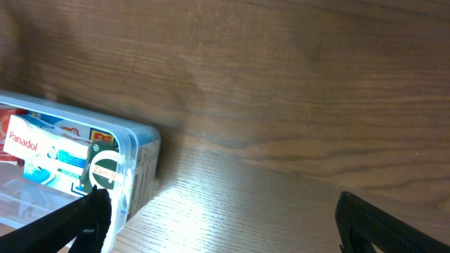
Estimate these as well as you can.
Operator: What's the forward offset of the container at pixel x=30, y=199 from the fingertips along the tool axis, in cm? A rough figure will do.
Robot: 17 cm
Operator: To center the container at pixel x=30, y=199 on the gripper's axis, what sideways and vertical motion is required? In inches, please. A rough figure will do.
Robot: 11 in left, 6 in down
